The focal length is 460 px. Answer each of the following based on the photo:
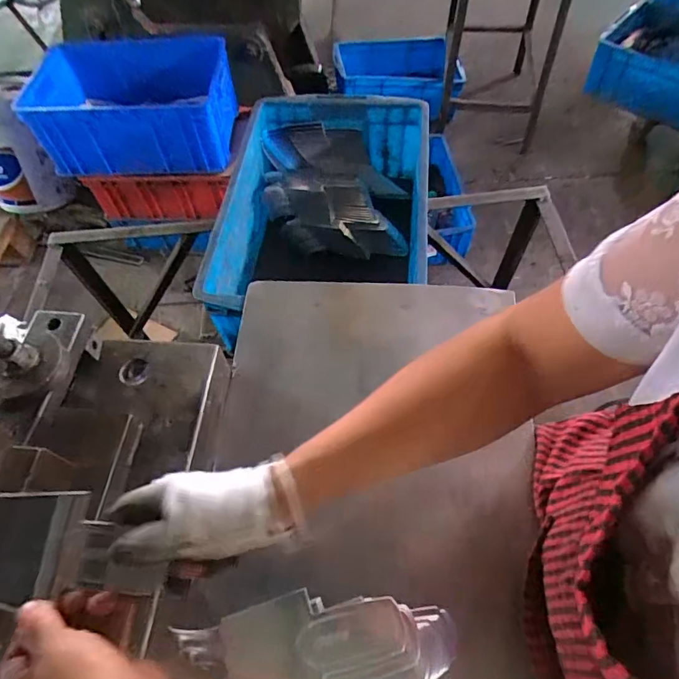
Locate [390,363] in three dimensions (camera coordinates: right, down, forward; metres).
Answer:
(0.062, 0.029, 0.554)

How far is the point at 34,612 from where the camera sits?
0.284 metres

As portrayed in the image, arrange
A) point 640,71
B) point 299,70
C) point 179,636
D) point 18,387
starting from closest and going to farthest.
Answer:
point 179,636, point 18,387, point 640,71, point 299,70

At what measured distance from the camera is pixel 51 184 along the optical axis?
5.330 feet

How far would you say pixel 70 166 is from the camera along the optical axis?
1.321 m

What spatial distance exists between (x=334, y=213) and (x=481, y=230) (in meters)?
0.826

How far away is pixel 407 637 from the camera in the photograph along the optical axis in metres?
0.354

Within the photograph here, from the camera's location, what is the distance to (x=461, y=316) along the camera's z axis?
22.50 inches

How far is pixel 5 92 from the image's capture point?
1.609 metres

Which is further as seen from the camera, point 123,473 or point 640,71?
point 640,71

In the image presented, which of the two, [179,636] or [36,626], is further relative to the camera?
[179,636]

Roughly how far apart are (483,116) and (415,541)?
159.4cm

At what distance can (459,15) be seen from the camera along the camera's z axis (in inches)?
66.57

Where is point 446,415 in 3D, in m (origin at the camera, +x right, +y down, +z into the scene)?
(0.072, 0.051, 0.310)

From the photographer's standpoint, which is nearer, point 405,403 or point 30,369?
point 405,403

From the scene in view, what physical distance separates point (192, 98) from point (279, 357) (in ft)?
4.287

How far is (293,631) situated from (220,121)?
1.227m

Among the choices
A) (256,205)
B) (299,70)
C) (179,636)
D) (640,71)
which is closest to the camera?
(179,636)

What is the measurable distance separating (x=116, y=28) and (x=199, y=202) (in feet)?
1.787

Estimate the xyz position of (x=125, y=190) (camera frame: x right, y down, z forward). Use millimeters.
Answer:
(-628, -438, 1348)

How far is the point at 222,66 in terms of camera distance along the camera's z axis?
4.305 ft

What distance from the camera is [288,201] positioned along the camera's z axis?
79.5 centimetres

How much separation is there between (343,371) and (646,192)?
5.267 feet
